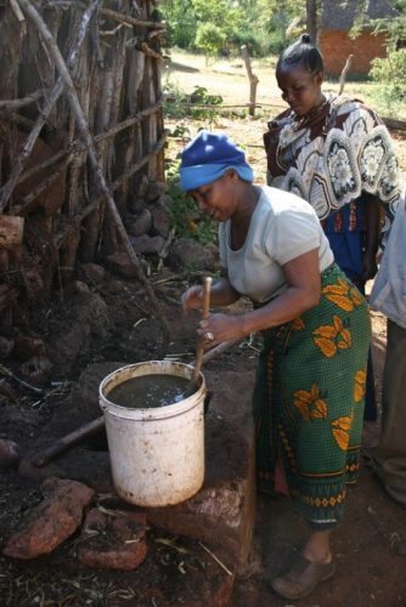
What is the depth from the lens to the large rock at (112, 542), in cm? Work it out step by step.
Opposite edges: (78, 544), (147, 544)
True span parallel to the image plane ≈ 23.4 cm
Apparent span = 147 - 78 = 69 px
Focal length ≈ 650 px
Distance = focal length × true span / apparent span = 650 × 23.4 / 69 = 220.4 cm
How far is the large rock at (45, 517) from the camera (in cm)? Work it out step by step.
Opposite edges: (76, 481), (25, 560)
True span parallel to the image plane ≈ 31.7 cm
Apparent span = √((76 - 25)² + (560 - 481)²) = 94 px
Distance = focal length × true span / apparent span = 650 × 31.7 / 94 = 219.2 cm
